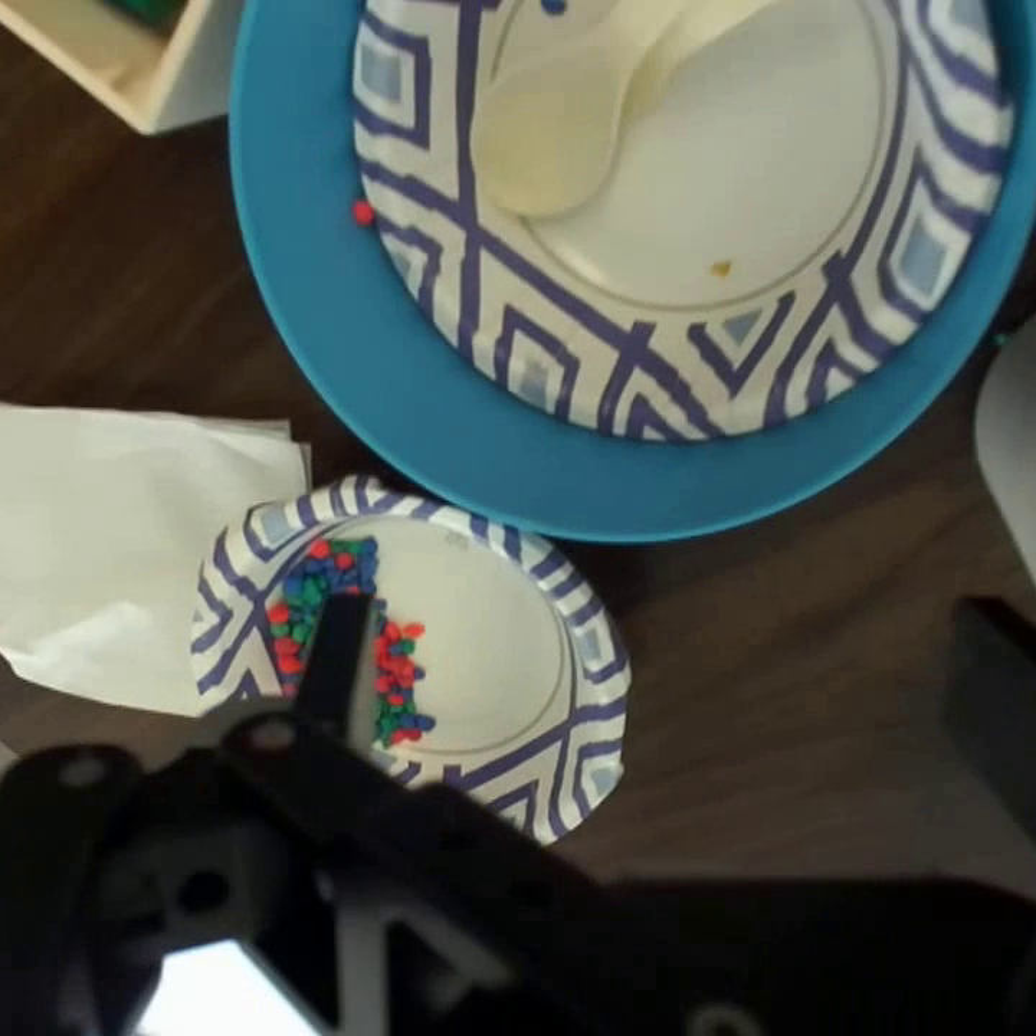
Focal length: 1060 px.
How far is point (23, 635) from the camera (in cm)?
40.2
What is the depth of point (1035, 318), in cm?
27.4
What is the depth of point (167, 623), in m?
0.390
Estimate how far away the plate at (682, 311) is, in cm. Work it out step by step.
Real span ≈ 14.2 cm
Edge pixels: (379, 220), (984, 220)
Span in pixels = 984 - 379 = 605 px
Distance = focal length × real span / span in pixels = 1060 × 14.2 / 605 = 24.9 cm
